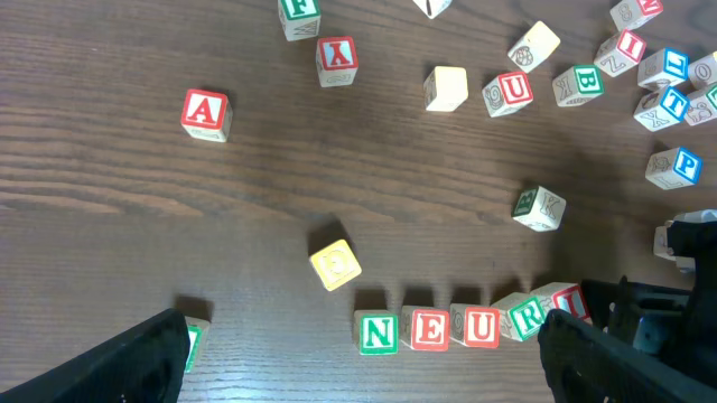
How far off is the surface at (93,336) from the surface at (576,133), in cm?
46.9 centimetres

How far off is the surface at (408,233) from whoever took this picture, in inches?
12.8 inches

